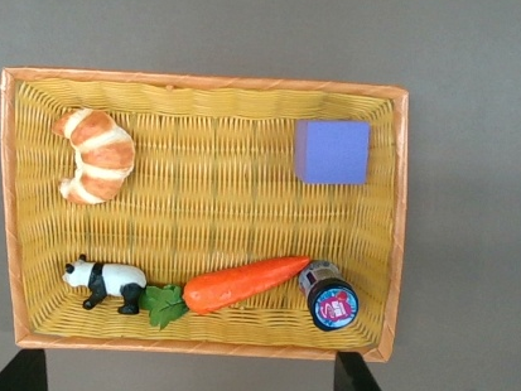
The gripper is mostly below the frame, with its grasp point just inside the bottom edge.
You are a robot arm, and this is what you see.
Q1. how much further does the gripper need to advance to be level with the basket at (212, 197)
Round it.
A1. 38 cm

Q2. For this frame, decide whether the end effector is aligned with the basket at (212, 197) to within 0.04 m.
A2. Yes

